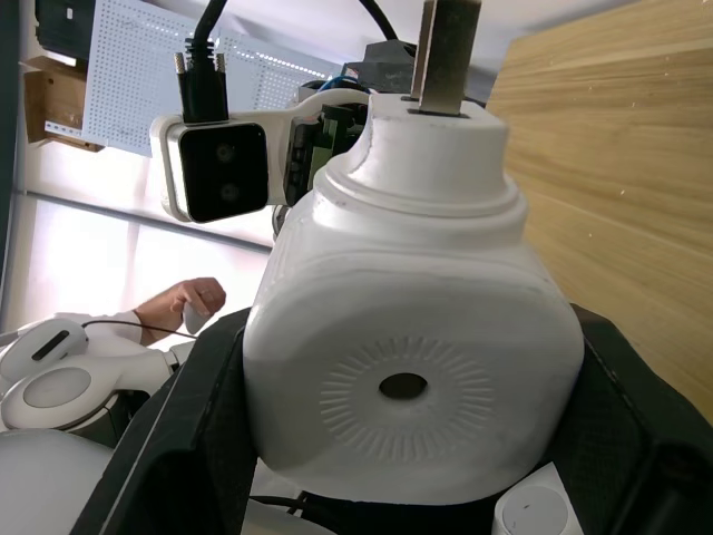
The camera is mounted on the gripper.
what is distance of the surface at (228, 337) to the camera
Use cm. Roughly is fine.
Somewhere near 8 cm.
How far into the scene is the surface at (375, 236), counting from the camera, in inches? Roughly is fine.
3 in.
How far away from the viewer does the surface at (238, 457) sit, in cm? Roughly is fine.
The depth is 7 cm.
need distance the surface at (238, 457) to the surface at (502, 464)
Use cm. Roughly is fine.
I'd say 5 cm.
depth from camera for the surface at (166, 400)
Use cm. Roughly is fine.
6 cm or so.
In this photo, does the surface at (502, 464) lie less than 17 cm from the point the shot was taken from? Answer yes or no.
Yes.
